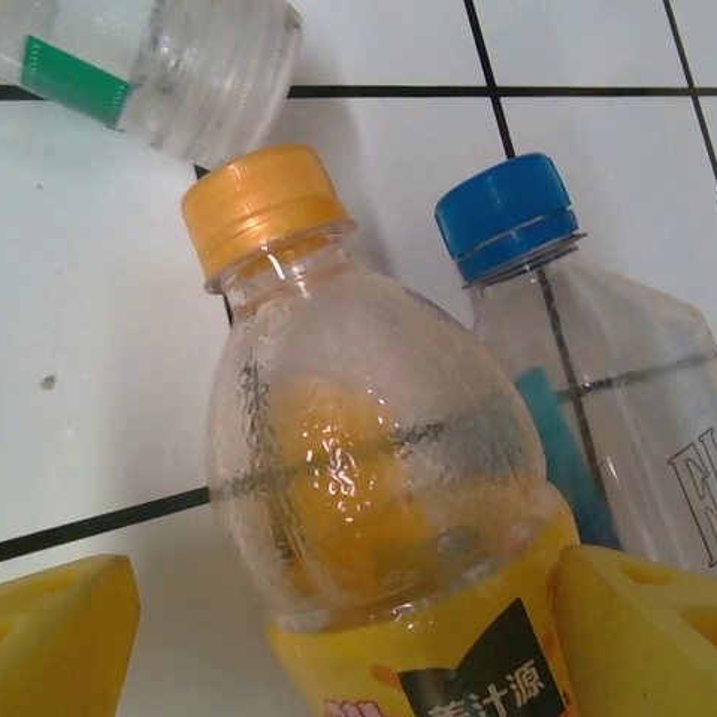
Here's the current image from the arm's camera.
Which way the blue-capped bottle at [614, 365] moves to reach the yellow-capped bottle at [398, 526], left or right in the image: left.
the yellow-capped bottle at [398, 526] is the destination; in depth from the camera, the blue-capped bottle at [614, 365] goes closer
